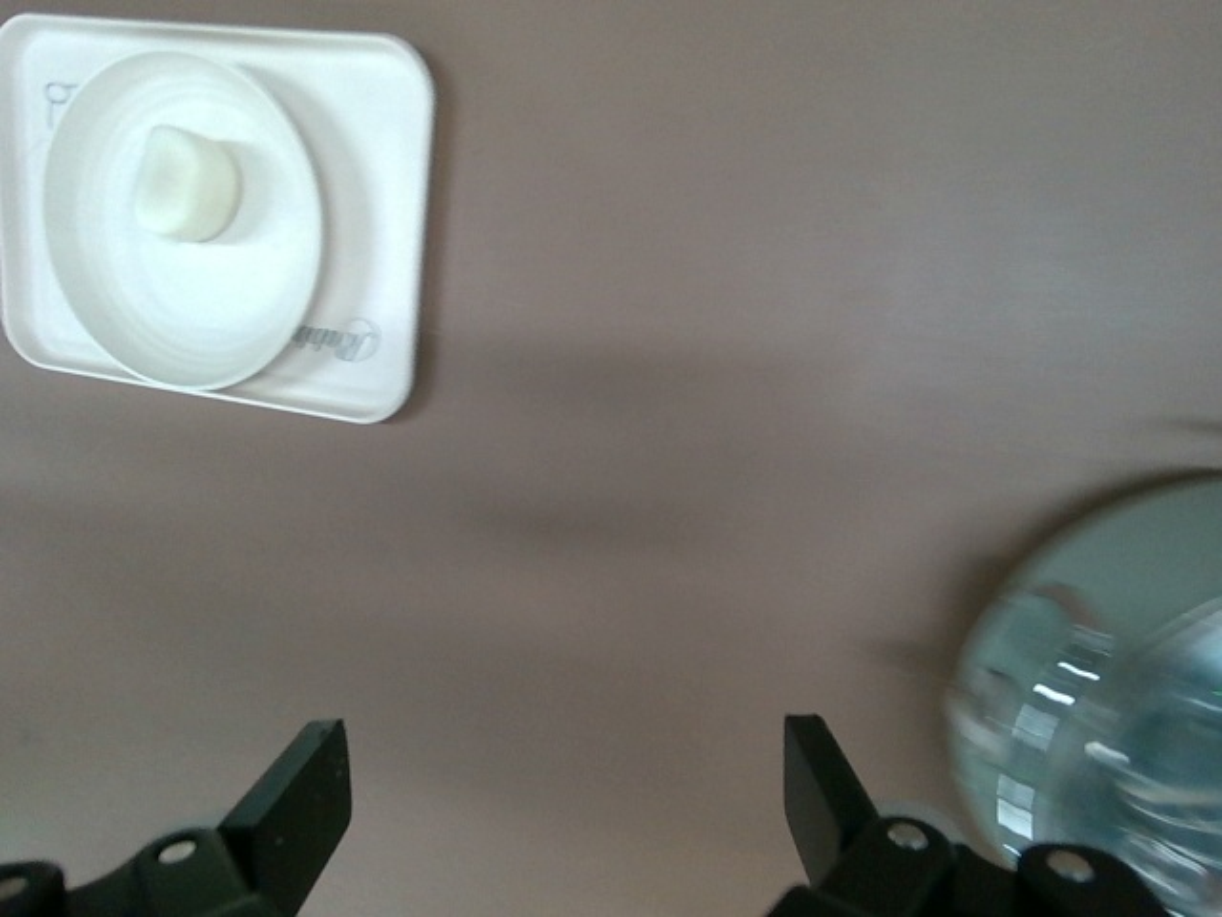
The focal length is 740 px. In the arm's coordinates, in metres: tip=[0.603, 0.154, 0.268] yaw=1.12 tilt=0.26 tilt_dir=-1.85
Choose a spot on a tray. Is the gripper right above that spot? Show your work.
Tray: at (394, 232)
Where the gripper would land: (709, 493)
Error right in the image ≈ -0.184 m
Error up in the image ≈ 0.151 m
Image right, in the arm's axes = (cos(yaw), sin(yaw)) = (cos(1.12), sin(1.12)) = (0.436, 0.900)
Image up, in the arm's axes = (-sin(yaw), cos(yaw)) = (-0.900, 0.436)
Move = error right * image right + error up * image up = -0.184 * (0.436, 0.900) + 0.151 * (-0.900, 0.436) = (-0.216, -0.100) m
Goal = tip + move = (0.603, 0.154) + (-0.216, -0.100) = (0.387, 0.054) m
Distance to move = sqrt((-0.216)^2 + (-0.100)^2) = 0.238 m
Lined up (within 0.02 m)? 0.238 >= 0.02, so no
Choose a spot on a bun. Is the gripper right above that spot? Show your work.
Bun: at (184, 180)
Where the gripper would land: (709, 493)
Error right in the image ≈ -0.294 m
Error up in the image ≈ 0.181 m
Image right, in the arm's axes = (cos(yaw), sin(yaw)) = (cos(1.12), sin(1.12)) = (0.436, 0.900)
Image up, in the arm's axes = (-sin(yaw), cos(yaw)) = (-0.900, 0.436)
Move = error right * image right + error up * image up = -0.294 * (0.436, 0.900) + 0.181 * (-0.900, 0.436) = (-0.291, -0.186) m
Goal = tip + move = (0.603, 0.154) + (-0.291, -0.186) = (0.312, -0.032) m
Distance to move = sqrt((-0.291)^2 + (-0.186)^2) = 0.345 m
Lined up (within 0.02 m)? 0.345 >= 0.02, so no
